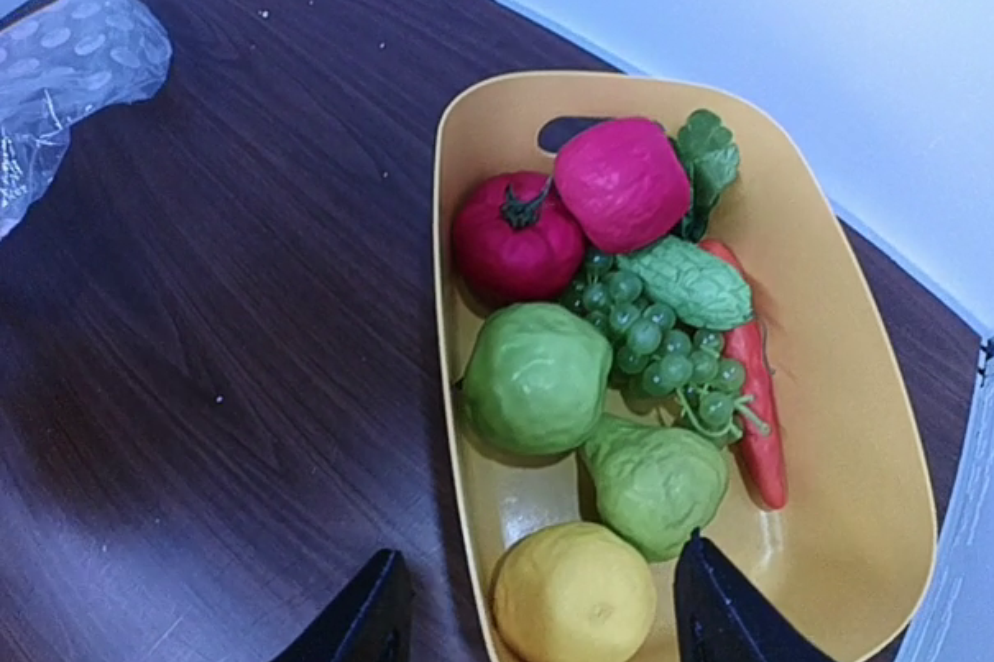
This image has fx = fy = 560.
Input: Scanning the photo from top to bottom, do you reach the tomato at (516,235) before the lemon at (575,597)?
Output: yes
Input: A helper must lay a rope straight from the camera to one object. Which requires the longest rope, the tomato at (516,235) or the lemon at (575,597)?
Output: the tomato
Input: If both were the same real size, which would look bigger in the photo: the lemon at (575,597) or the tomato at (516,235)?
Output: the lemon
